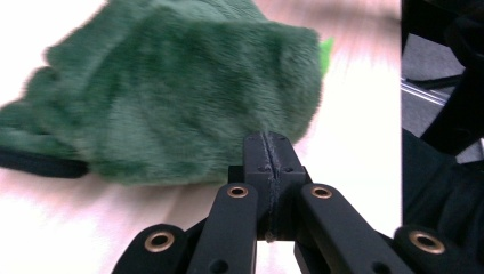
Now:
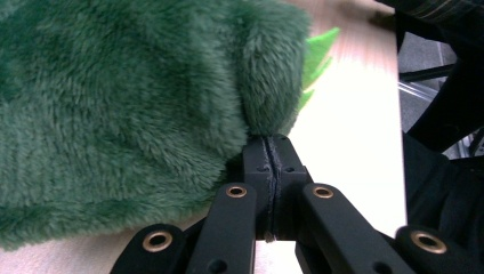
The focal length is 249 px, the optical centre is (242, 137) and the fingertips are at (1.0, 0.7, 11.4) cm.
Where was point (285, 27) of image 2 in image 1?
[304, 46]
